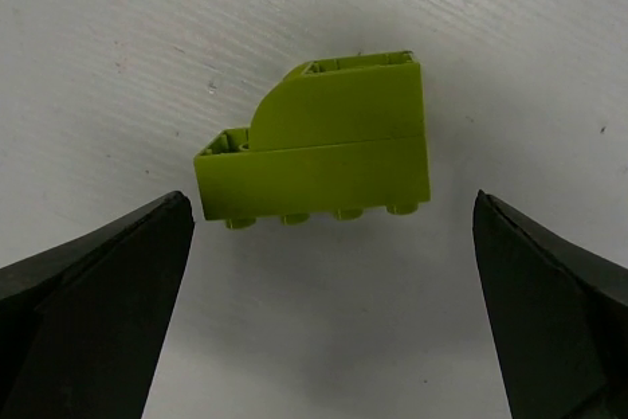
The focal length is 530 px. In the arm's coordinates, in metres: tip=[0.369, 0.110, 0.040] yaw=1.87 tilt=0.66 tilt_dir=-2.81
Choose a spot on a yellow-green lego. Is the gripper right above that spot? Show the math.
Yellow-green lego: at (333, 143)
Where the gripper would land: (331, 205)
Offset right in the image ≈ 0.001 m
Offset up in the image ≈ 0.020 m
Image right, in the arm's axes = (cos(yaw), sin(yaw)) = (cos(1.87), sin(1.87)) = (-0.295, 0.956)
Image up, in the arm's axes = (-sin(yaw), cos(yaw)) = (-0.956, -0.295)
Move = offset right · image right + offset up · image up = 0.001 · (-0.295, 0.956) + 0.020 · (-0.956, -0.295) = (-0.019, -0.005) m
Goal = tip + move = (0.369, 0.110) + (-0.019, -0.005) = (0.350, 0.105) m
Distance to move = √((-0.019)² + (-0.005)²) = 0.01965 m
Lined up (within 0.02 m)? 0.01965 < 0.02, so yes
